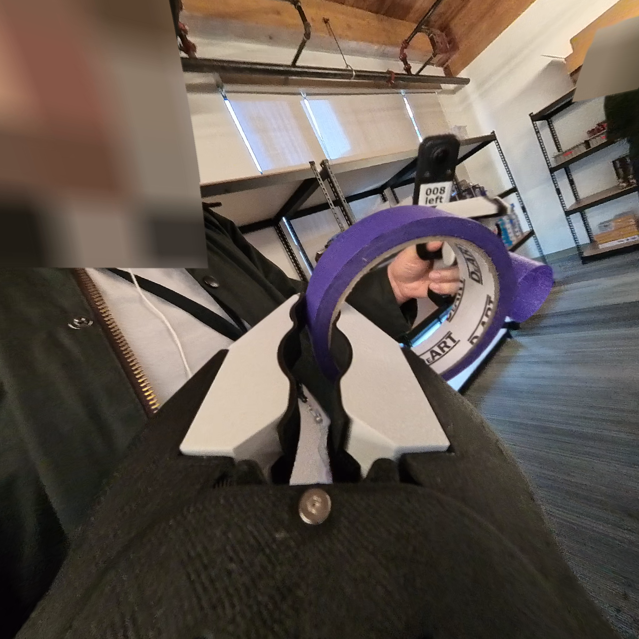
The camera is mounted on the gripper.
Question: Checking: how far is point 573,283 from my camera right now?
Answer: The camera sees point 573,283 at a depth of 112.9 in.

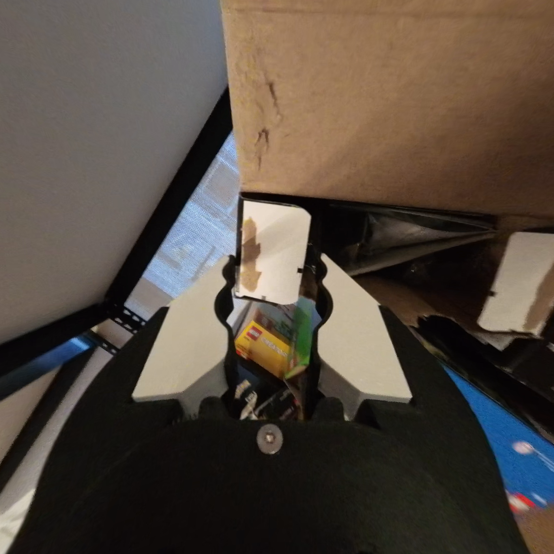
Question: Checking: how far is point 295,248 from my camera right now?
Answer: The camera sees point 295,248 at a depth of 5.4 in.

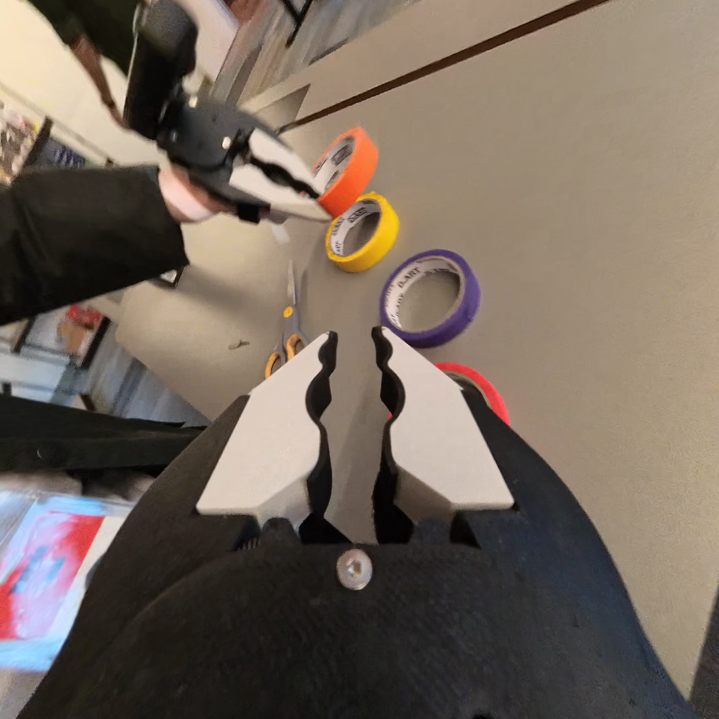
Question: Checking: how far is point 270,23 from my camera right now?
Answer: The camera sees point 270,23 at a depth of 142.9 in.

